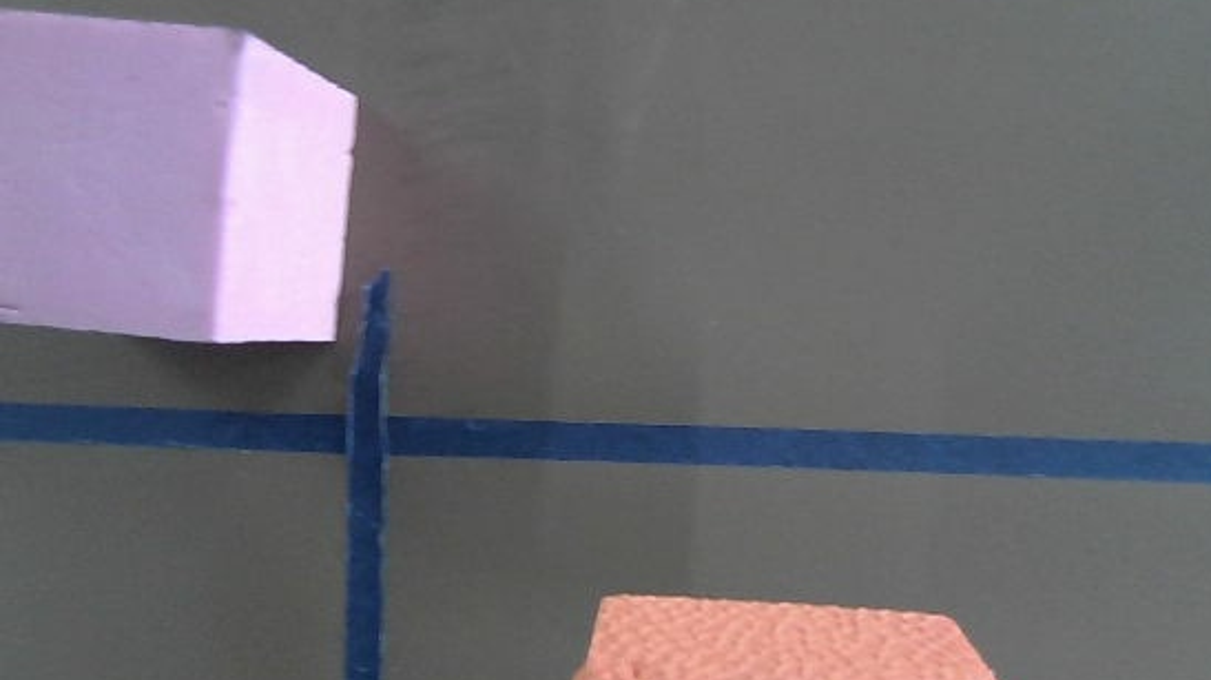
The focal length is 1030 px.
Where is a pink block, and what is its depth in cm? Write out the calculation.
Position in the image: (156, 178)
Opposite edges: (156, 338), (182, 25)
Span in the image = sqrt((182 - 156)^2 + (338 - 25)^2) = 314 px
Real span ≈ 5.9 cm
Distance = focal length * real span / span in the image = 1030 * 5.9 / 314 = 19.4 cm
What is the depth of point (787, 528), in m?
0.254
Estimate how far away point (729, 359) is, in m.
0.254
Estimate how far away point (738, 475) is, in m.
0.254
